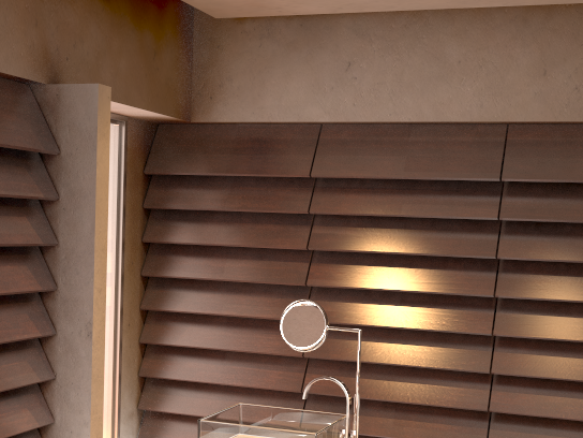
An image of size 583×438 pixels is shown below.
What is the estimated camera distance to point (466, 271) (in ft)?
15.6

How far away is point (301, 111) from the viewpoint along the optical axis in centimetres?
509

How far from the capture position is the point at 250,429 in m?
2.97

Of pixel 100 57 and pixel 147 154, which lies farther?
pixel 147 154

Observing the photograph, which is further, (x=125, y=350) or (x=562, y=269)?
(x=125, y=350)

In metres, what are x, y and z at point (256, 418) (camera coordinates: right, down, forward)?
(-0.12, 0.70, 3.32)

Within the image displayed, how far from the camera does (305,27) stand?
510cm

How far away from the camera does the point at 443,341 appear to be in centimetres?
479

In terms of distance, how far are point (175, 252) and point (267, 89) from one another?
3.40 ft

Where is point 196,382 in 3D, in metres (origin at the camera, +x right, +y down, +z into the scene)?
(-0.53, 0.92, 5.29)

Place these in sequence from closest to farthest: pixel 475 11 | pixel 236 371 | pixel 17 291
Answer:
1. pixel 17 291
2. pixel 475 11
3. pixel 236 371

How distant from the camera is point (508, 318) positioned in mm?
4659

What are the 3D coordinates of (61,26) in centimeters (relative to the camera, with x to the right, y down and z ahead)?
(-98, -82, 414)

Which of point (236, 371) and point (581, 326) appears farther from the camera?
point (236, 371)

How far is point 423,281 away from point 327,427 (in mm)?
1912

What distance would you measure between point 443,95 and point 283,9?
901mm

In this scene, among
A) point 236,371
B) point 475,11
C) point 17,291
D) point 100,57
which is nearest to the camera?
point 17,291

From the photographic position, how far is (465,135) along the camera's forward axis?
4.84m

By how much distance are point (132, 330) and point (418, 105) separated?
77.7 inches

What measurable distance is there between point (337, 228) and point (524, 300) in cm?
103

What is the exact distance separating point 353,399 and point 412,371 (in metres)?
0.36

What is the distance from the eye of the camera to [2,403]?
12.4 ft

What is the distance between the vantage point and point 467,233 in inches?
187
